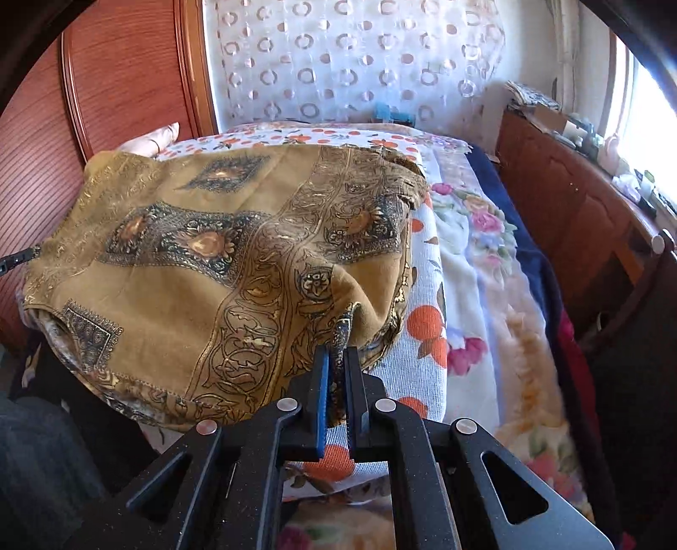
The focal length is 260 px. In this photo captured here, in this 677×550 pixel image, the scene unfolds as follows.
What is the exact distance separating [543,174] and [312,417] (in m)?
1.67

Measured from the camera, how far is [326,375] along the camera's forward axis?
0.09 m

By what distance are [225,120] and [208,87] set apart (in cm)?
38.1

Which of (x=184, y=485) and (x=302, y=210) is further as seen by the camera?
(x=302, y=210)

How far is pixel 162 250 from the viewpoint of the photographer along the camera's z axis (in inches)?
7.38

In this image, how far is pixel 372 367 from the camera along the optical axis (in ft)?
0.47

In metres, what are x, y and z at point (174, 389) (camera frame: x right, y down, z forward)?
(-0.093, 0.057, 0.120)

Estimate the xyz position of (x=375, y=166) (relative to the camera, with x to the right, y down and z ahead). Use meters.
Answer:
(0.043, -0.141, 0.276)

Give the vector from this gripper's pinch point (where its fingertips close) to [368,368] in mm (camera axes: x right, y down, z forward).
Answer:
(17, 9, 13)

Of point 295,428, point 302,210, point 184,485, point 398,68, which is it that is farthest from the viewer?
point 398,68

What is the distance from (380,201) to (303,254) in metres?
0.10

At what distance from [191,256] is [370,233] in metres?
0.14

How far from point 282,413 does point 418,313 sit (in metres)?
0.12

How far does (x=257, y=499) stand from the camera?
4.0 centimetres

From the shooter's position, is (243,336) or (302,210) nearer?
(243,336)

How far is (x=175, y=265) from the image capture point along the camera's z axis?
0.18 m

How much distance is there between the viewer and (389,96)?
155.6 centimetres

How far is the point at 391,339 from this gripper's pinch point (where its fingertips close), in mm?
37

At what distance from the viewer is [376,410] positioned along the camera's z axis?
0.07 m

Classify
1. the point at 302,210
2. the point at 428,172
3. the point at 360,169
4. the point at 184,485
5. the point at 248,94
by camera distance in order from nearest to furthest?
1. the point at 184,485
2. the point at 302,210
3. the point at 360,169
4. the point at 428,172
5. the point at 248,94

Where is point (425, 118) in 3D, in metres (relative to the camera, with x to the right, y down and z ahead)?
(0.665, -1.292, 1.599)

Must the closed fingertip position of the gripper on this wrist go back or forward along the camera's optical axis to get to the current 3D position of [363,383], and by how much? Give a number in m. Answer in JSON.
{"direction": "back", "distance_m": 0.042}

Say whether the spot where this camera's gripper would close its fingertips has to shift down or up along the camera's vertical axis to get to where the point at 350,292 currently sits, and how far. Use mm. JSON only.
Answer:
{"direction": "up", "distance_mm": 34}

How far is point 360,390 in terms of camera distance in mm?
83

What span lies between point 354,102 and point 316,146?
180.9 centimetres

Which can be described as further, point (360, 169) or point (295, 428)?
point (360, 169)

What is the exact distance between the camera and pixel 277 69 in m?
1.47
